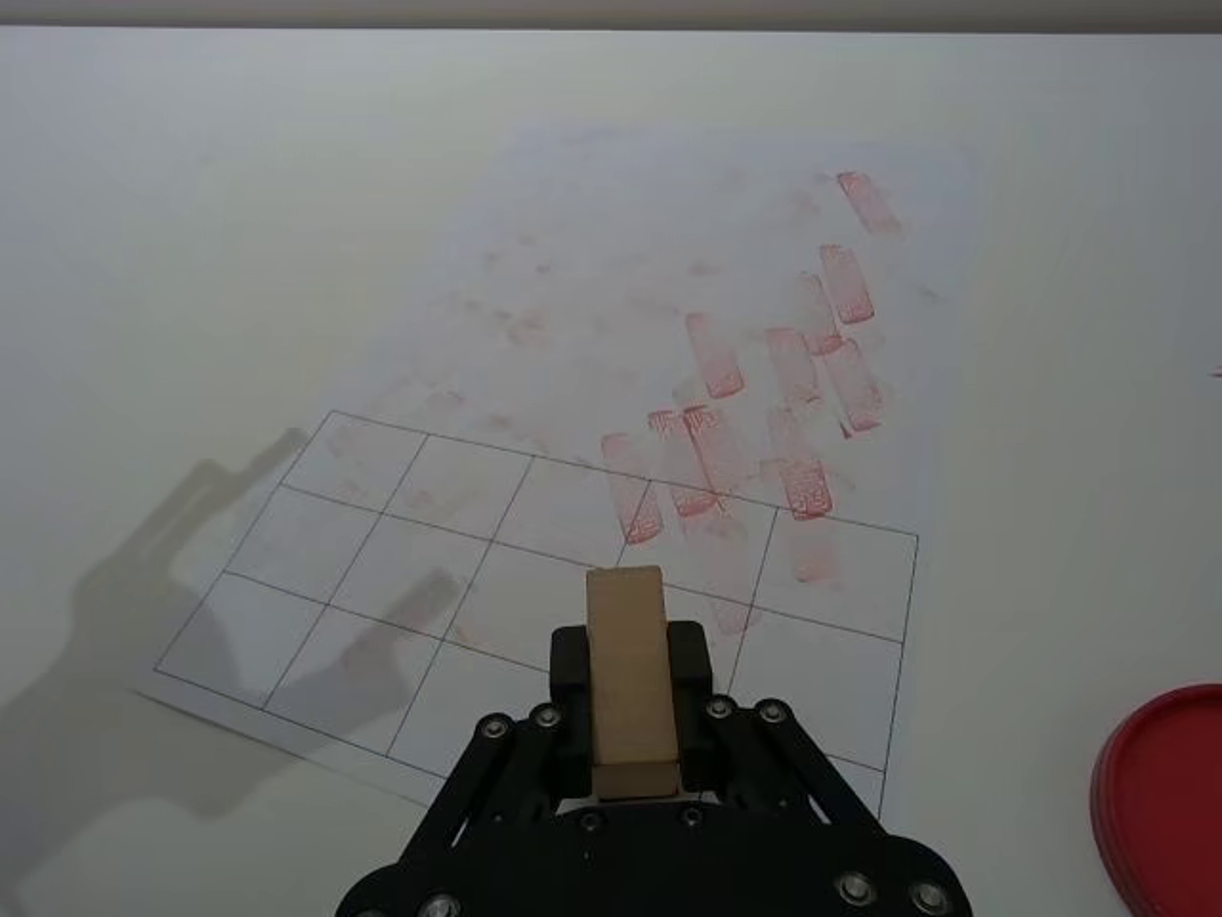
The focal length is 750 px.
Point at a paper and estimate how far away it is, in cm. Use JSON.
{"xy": [673, 352], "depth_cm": 24.1}
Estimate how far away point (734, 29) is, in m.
0.33
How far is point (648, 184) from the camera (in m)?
0.29
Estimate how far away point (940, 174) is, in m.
0.26
